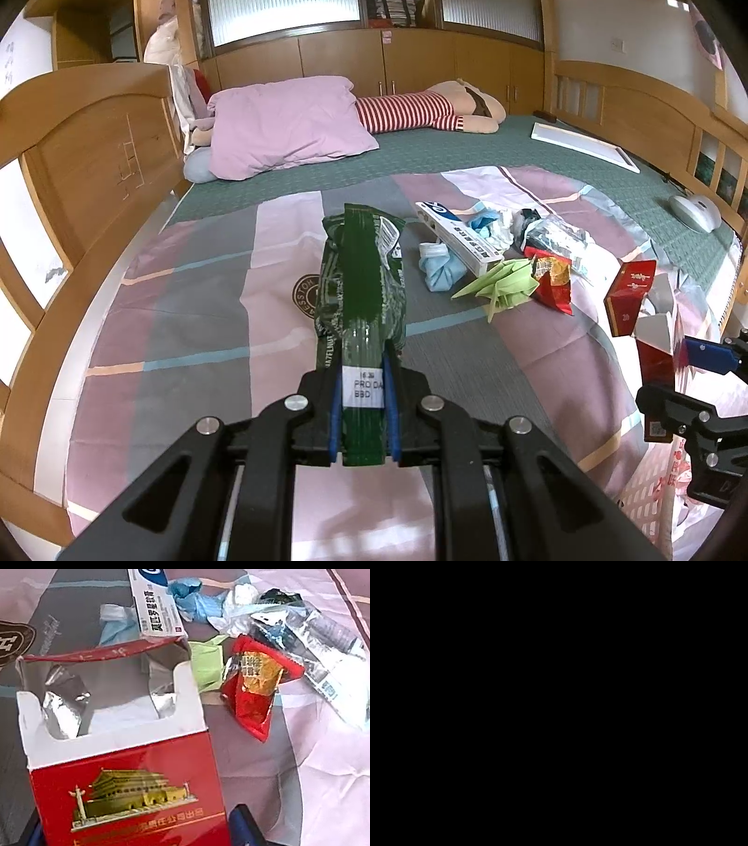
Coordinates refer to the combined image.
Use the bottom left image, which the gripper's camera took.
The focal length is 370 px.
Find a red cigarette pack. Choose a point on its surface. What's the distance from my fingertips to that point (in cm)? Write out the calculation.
Where the fingertips would meet: pixel (149, 821), depth ~ 12.9 cm
Red cigarette pack: pixel (131, 804), depth ~ 10.3 cm
Forward = object depth - fingertip depth = 10.3 - 12.9 = -2.6 cm
Right of the fingertips ~ -0.5 cm
Down from the fingertips ~ -1.3 cm
Total distance = sqrt(forward**2 + right**2 + down**2) = sqrt((-2.6)**2 + (-0.5)**2 + (-1.3)**2) = 2.9 cm
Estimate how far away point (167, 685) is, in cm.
11.3
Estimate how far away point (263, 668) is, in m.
0.293
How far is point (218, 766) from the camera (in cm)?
27.8
